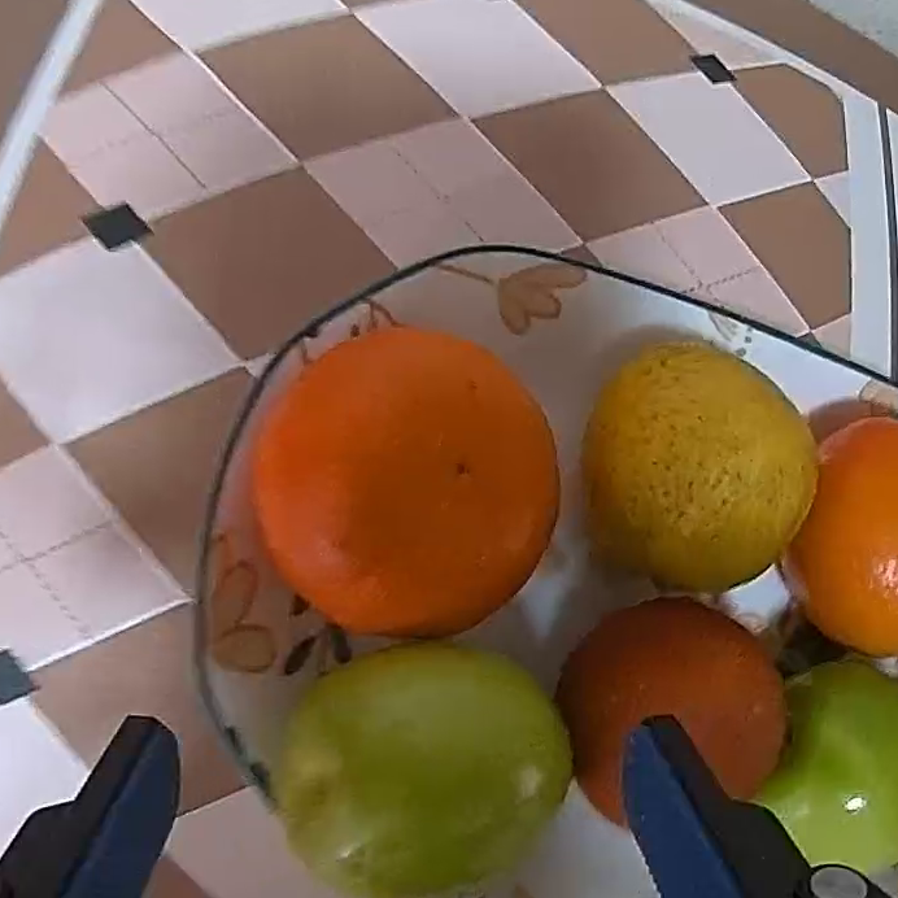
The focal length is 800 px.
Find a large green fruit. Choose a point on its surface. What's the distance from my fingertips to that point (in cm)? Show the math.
Where the fingertips would meet: at (395, 722), depth ≈ 13.1 cm
Large green fruit: at (428, 772), depth ≈ 13.4 cm
Ahead = object depth − fingertip depth = 13.4 − 13.1 = 0.3 cm
Right of the fingertips ≈ 0.6 cm
Down from the fingertips ≈ 1.0 cm
Straight-line distance = √(ahead² + right² + down²) = √(0.3² + 0.6² + 1.0²) = 1.2 cm
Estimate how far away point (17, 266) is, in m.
0.19
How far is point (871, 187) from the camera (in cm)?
24.3
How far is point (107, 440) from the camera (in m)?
0.19
